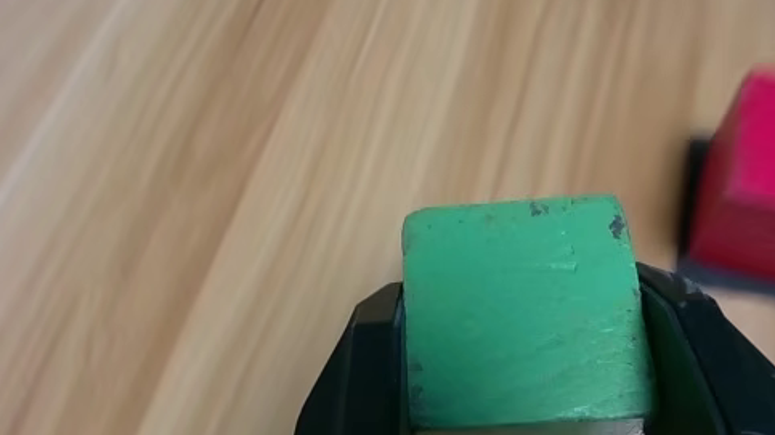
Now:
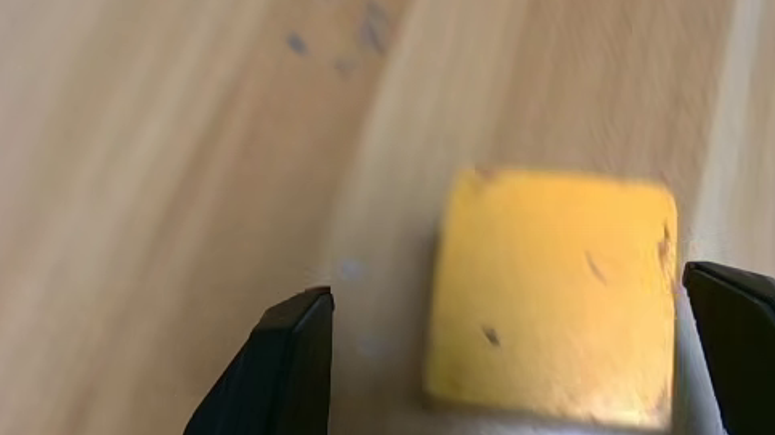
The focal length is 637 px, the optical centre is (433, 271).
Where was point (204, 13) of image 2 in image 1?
hidden
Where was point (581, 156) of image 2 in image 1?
out of view
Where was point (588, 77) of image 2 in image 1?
out of view
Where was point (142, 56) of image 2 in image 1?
out of view
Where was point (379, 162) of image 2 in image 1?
out of view
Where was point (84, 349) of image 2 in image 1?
out of view
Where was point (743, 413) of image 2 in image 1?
on the gripper
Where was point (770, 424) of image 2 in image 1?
on the gripper
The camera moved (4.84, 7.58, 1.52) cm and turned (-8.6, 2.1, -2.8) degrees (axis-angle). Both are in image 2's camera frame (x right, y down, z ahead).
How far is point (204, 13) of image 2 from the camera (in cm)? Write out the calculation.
Same point in image 1: hidden, so can't triangulate
Estimated depth ≈ 16.7 cm
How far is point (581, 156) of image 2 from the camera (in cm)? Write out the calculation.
Same point in image 1: out of view, so can't triangulate
Estimated depth ≈ 15.4 cm
